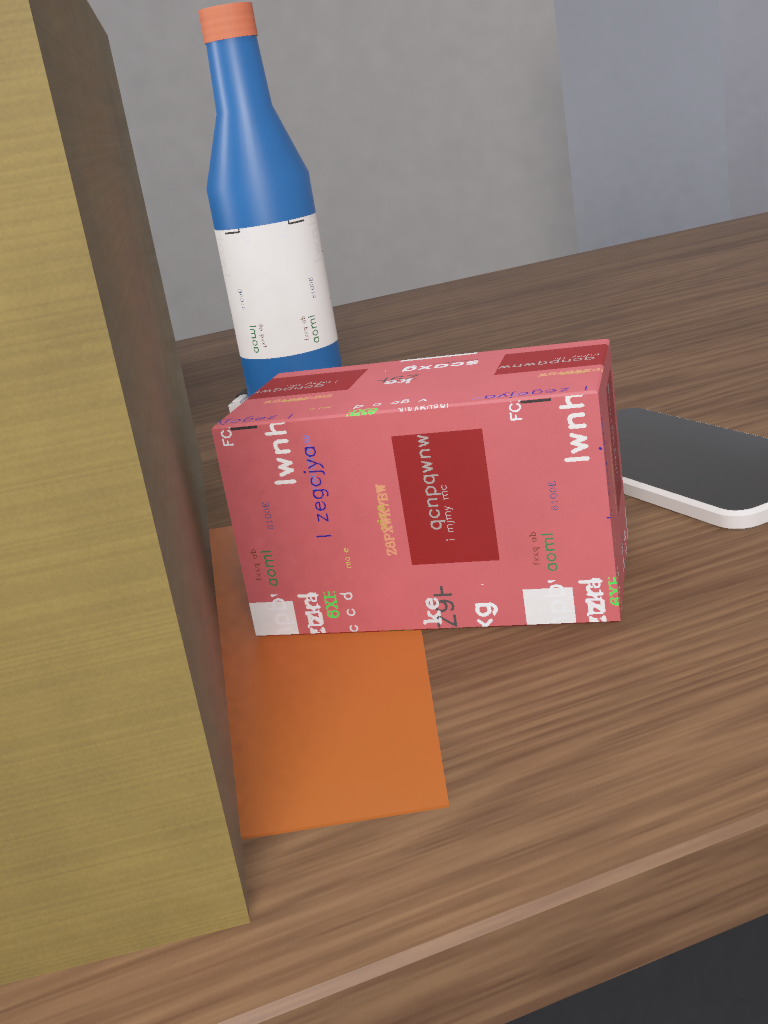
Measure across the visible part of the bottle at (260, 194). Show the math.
True span ~ 5.8 cm
Edges: (210, 205), (310, 185)
Span in pixels = sqrt((310 - 210)**2 + (205 - 185)**2) = 102 px
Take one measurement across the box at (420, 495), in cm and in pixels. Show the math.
True span ~ 10.0 cm
Edges: (408, 360), (433, 629)
Span in pixels = sqrt((433 - 408)**2 + (629 - 360)**2) = 270 px
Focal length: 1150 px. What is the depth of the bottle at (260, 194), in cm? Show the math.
Distance = focal length * true span / span in pixels = 1150 * 5.8 / 102 = 65.4 cm
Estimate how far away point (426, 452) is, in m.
0.36
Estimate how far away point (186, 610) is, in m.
0.27
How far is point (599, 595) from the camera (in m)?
0.37
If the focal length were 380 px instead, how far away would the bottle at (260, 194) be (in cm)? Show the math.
Distance = focal length * true span / span in pixels = 380 * 5.8 / 102 = 21.6 cm
